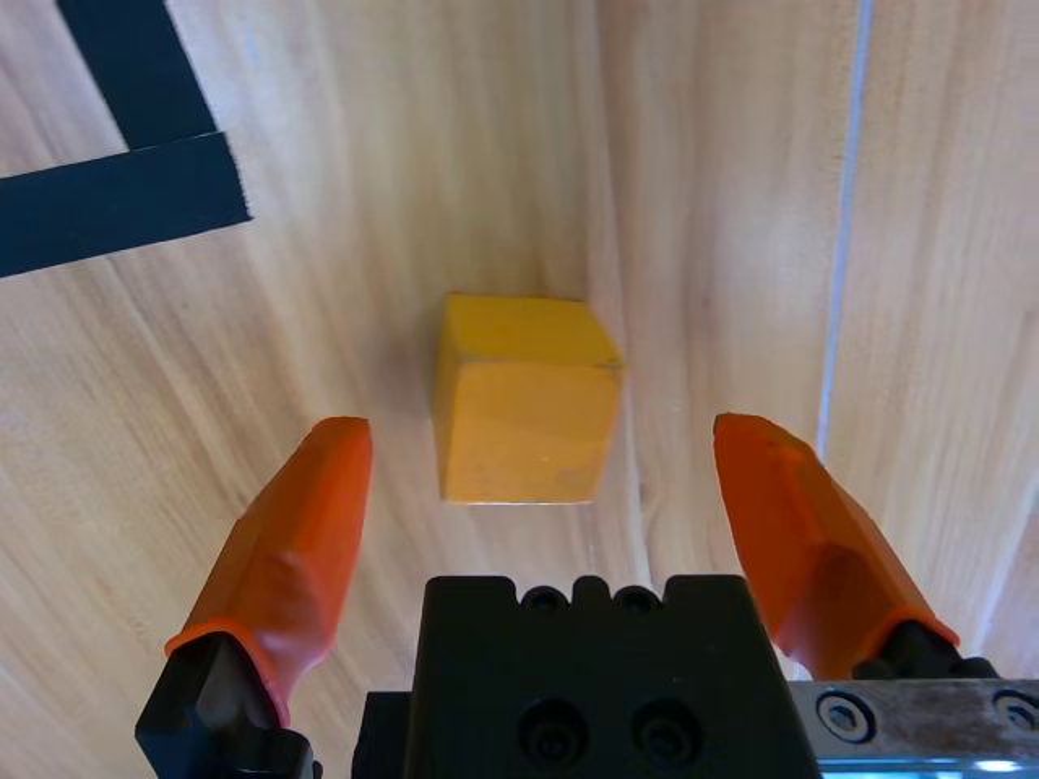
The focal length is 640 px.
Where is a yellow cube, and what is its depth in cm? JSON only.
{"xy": [531, 369], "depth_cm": 14.0}
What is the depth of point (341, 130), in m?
0.14
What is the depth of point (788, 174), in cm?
16.9
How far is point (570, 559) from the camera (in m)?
0.23
